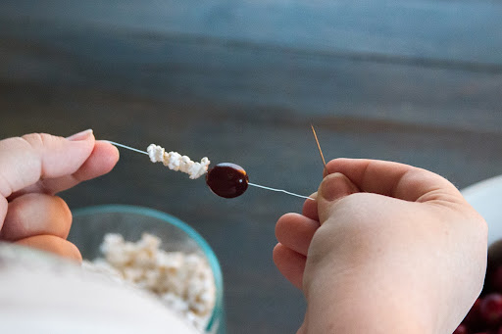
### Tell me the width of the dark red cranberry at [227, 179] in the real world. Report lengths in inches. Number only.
0.6

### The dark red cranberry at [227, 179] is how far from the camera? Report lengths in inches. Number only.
15.8

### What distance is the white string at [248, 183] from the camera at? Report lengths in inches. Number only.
15.9

